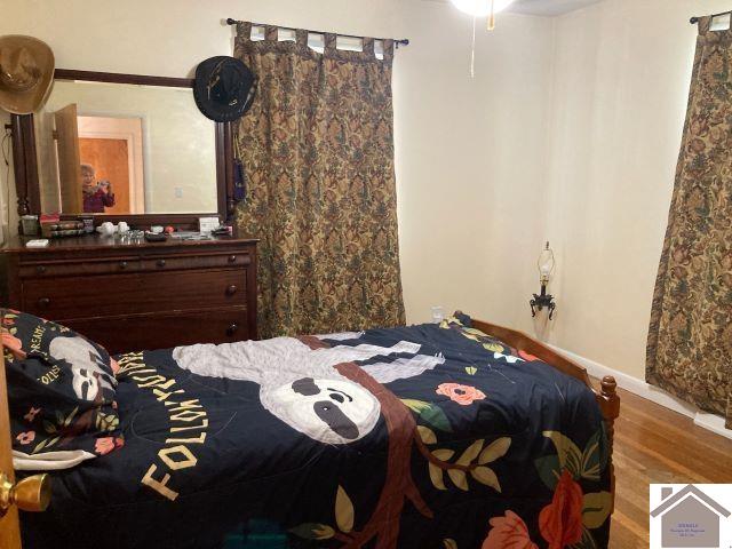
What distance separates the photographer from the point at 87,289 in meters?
2.78

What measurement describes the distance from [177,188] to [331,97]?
1.12 metres

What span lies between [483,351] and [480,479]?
63 centimetres

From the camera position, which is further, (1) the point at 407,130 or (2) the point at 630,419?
(1) the point at 407,130

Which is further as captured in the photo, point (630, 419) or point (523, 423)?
point (630, 419)

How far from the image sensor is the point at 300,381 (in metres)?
1.92

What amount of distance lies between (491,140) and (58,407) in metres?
3.49

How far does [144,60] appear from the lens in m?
3.30

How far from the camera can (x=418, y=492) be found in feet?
5.45

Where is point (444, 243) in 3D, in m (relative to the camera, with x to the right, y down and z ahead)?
(0.58, -0.23, 4.21)

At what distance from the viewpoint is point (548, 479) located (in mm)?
1800

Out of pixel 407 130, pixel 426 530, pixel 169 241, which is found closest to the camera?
pixel 426 530

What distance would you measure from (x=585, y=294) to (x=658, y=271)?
70cm

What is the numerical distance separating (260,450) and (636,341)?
2.88 m

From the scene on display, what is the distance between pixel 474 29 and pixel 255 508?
3.59 metres

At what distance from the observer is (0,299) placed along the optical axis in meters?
3.15

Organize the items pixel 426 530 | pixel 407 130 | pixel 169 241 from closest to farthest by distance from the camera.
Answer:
pixel 426 530, pixel 169 241, pixel 407 130

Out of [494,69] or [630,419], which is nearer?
[630,419]

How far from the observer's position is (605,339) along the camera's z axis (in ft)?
12.7

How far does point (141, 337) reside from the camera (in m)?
2.92

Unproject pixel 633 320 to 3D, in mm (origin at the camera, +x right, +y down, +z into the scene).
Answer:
(1695, 294, 3631)

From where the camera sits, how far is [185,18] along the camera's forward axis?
11.0 ft

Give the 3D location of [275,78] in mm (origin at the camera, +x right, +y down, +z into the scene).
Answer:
(-555, -1197, 3490)
